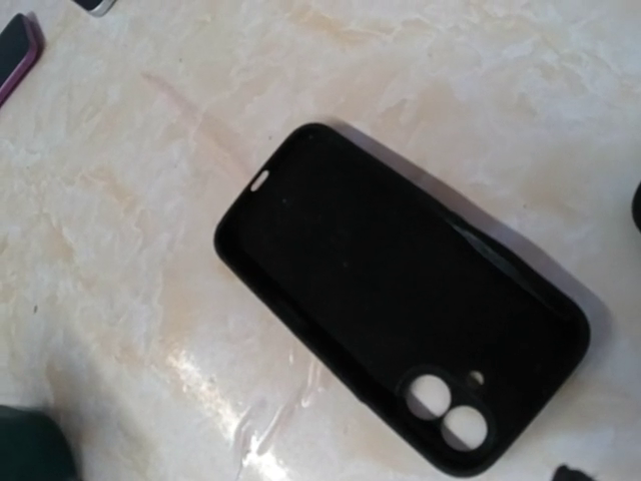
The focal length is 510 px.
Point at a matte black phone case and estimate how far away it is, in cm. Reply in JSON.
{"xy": [382, 280], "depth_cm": 20.0}
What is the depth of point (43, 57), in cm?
35.6
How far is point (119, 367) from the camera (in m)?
0.251
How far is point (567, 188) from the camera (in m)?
0.182
